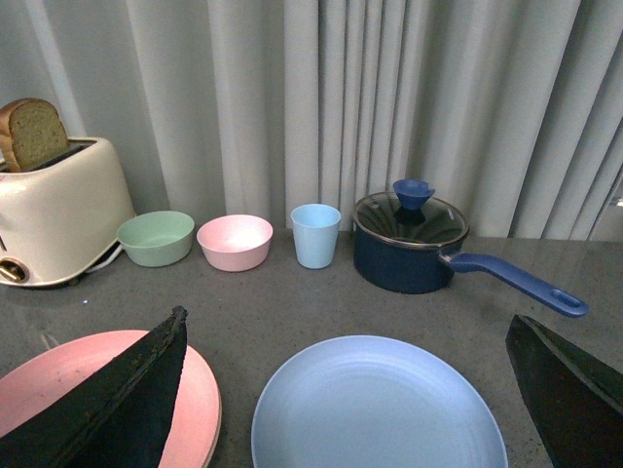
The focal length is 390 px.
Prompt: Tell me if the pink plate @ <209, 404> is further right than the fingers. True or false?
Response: false

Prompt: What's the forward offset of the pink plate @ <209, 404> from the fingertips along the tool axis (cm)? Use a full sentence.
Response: Looking down the gripper's axis, the fingertips are behind the pink plate @ <209, 404> by 15.8 centimetres.

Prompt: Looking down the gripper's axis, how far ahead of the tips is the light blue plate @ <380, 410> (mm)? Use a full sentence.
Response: For the fingertips to be even with the light blue plate @ <380, 410>, the arm must advance 171 millimetres.

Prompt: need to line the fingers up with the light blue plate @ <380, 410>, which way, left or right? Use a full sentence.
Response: To center on the light blue plate @ <380, 410>, the arm must translate right.

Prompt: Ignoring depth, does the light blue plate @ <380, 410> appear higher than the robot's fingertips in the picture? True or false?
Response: False.

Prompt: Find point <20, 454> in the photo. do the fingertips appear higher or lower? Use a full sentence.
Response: The fingertips are higher in the photo.

